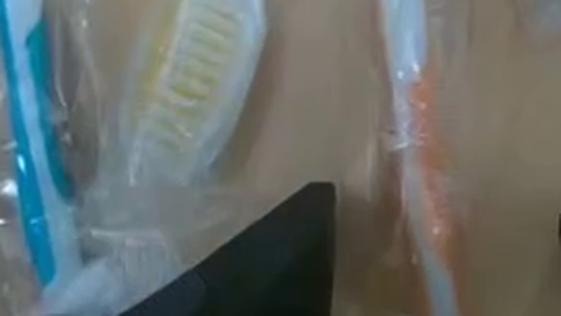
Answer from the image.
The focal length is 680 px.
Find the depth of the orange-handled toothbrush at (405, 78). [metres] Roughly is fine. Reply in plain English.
The camera is separated from the orange-handled toothbrush at (405, 78) by 0.11 m.
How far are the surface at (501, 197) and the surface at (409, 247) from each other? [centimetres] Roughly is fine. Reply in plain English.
The surface at (501, 197) and the surface at (409, 247) sit about 2 cm from each other.
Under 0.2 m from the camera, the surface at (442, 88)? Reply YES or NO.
YES
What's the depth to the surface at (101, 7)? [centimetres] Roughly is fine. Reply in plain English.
Looking through the camera, the surface at (101, 7) is about 12 cm away.
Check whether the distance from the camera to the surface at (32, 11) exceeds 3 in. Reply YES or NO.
YES
